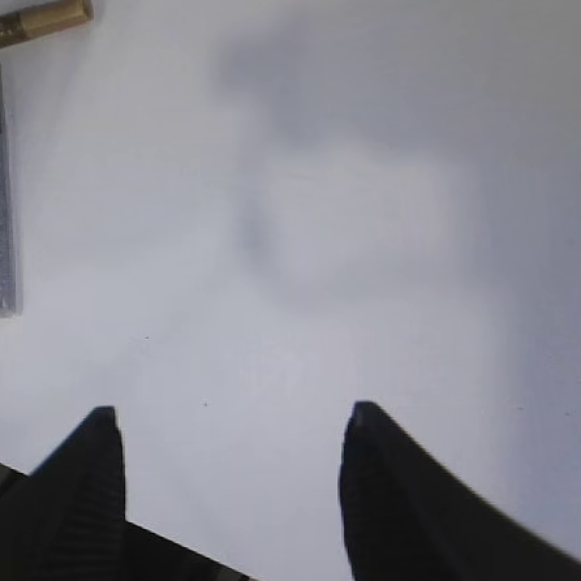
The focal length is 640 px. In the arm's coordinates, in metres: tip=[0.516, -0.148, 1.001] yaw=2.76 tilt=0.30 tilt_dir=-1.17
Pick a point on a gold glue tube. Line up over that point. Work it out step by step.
Gold glue tube: pixel (11, 29)
Spot straight below the gripper: (308, 251)
Gap right in the image ~ -0.152 m
Gap up in the image ~ 0.108 m
Image right, in the arm's axes = (cos(yaw), sin(yaw)) = (cos(2.76), sin(2.76)) = (-0.928, 0.372)
Image up, in the arm's axes = (-sin(yaw), cos(yaw)) = (-0.372, -0.928)
Move = gap right * image right + gap up * image up = -0.152 * (-0.928, 0.372) + 0.108 * (-0.372, -0.928) = (0.101, -0.157) m
Goal = tip + move = (0.516, -0.148) + (0.101, -0.157) = (0.617, -0.305) m
Distance to move = sqrt(0.101**2 + (-0.157)**2) = 0.187 m
Lined up already (within 0.02 m)? 0.187 >= 0.02, so no
